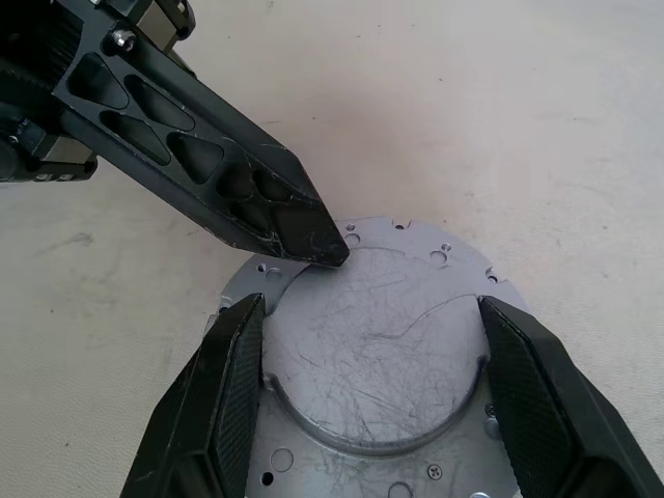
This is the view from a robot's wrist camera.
When the lid at (375, 352) and the wider flat silver flange at (442, 249) are compared by distance to the camera, the closer is the lid.
Point (396, 250) and point (181, 173) differ in depth, and the closer of them is point (181, 173).
Relative to the camera, point (367, 237) sits at a depth of 12.1 centimetres.
